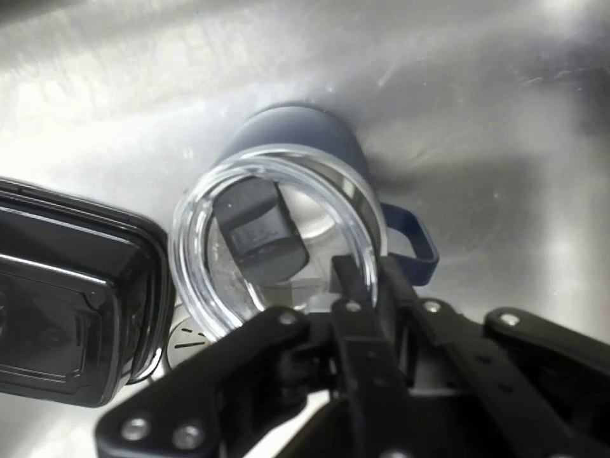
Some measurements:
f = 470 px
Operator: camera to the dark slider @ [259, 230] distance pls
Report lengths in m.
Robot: The camera is 0.192 m from the dark slider @ [259, 230].
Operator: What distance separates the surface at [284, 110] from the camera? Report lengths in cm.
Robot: I'd estimate 26.1 cm.
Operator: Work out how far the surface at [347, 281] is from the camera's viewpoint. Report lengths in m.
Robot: Somewhere near 0.150 m.
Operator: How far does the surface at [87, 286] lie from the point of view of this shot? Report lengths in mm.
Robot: Somewhere near 268 mm.
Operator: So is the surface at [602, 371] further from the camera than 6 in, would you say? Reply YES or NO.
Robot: NO.
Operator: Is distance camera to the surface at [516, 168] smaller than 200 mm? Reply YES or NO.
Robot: NO.
